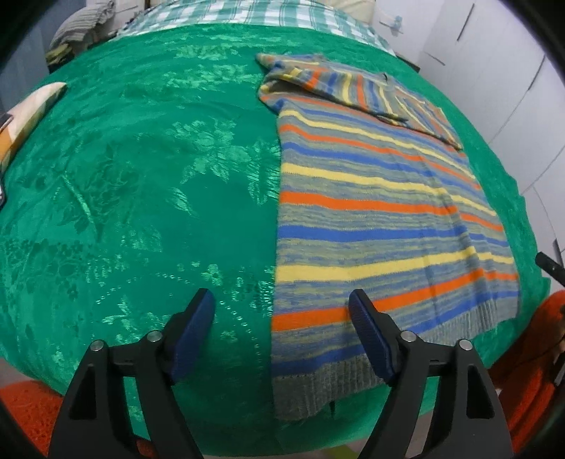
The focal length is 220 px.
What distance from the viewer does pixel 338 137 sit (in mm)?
217

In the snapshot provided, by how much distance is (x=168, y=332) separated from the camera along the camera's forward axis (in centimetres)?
7.5

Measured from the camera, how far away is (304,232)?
152mm

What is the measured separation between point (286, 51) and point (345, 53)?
23.9 centimetres

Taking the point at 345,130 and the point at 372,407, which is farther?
the point at 345,130

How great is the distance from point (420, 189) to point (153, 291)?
27.1 cm

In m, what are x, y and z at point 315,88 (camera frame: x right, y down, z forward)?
(0.053, -0.199, 0.246)

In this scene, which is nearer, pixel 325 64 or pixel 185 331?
pixel 185 331

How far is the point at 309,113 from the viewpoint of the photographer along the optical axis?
232 mm

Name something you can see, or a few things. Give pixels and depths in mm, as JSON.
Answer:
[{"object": "striped knit sweater", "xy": [380, 212], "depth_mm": 175}, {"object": "green bedspread", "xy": [140, 176], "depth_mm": 155}]

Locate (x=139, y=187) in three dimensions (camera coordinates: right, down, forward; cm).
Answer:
(-11.3, -3.9, 15.0)

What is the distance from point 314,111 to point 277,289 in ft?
0.726

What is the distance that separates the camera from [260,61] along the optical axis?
0.940 feet

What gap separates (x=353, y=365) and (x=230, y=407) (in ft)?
0.268

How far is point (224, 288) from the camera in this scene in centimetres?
12.9

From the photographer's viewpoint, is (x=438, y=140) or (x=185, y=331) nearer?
(x=185, y=331)

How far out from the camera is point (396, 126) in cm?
27.1

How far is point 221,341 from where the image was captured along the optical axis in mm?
114
